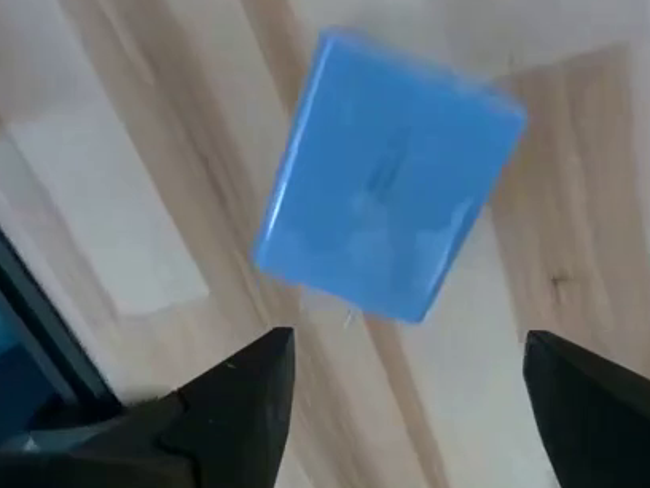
(1) From this photo, how wide is the light-blue block? Roughly is fine.
Solution: Roughly 4 cm.
